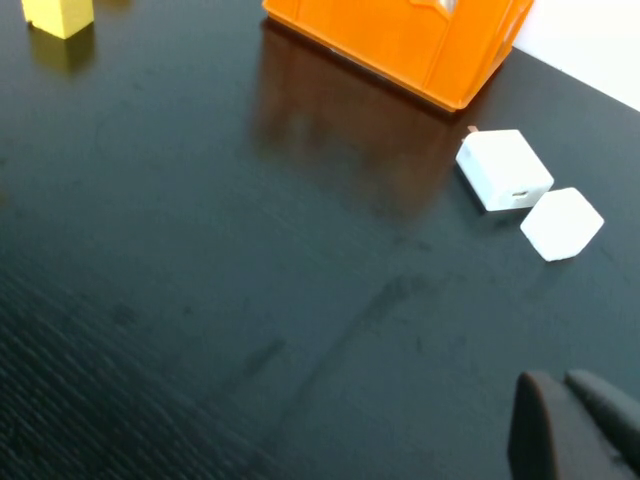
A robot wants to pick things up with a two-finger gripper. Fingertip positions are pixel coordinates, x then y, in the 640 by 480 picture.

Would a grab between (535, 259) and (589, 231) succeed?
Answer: Yes

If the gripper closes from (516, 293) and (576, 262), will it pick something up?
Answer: No

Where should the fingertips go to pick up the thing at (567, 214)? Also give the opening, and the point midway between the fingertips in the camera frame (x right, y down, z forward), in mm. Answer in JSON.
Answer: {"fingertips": [[520, 206], [588, 263]], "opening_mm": 57, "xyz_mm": [155, -13, 403]}

